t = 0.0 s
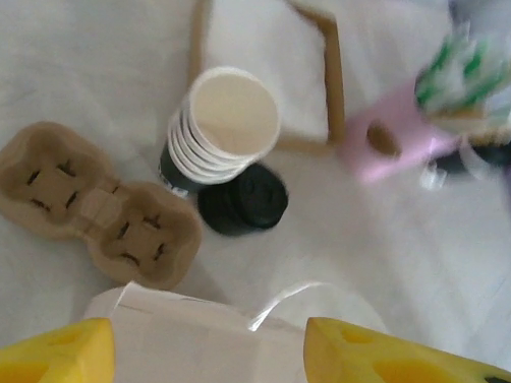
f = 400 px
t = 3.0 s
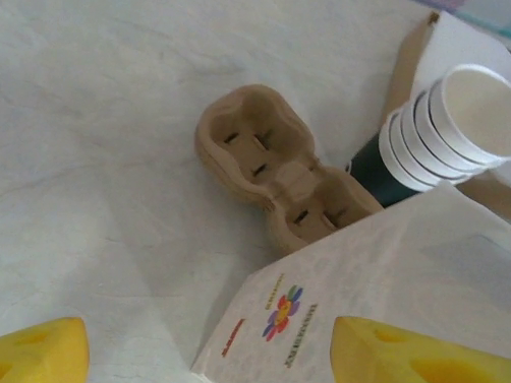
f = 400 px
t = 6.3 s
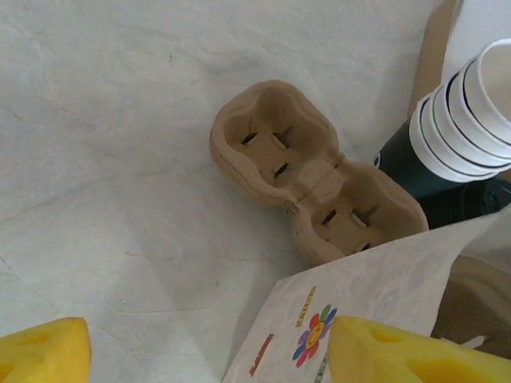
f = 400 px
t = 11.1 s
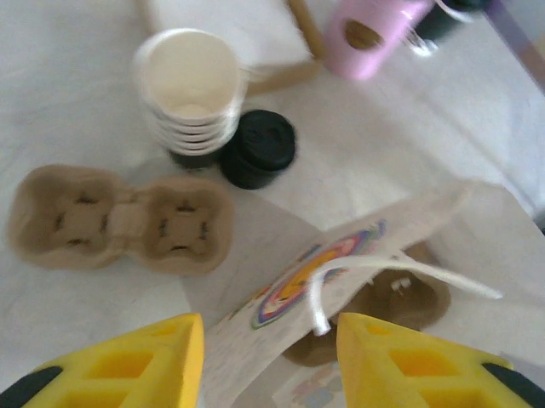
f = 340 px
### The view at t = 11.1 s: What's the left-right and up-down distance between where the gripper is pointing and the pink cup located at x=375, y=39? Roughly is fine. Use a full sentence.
To center the pink cup located at x=375, y=39 on the tool axis, the gripper moves 0.14 metres right and 0.08 metres up.

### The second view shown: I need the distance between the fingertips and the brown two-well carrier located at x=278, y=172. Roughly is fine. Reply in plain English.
Straight-line range from the fingertips to the brown two-well carrier located at x=278, y=172: 0.31 metres.

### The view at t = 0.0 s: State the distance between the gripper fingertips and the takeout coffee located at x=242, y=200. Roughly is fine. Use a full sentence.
The distance separating the takeout coffee located at x=242, y=200 from the fingertips is 0.36 metres.

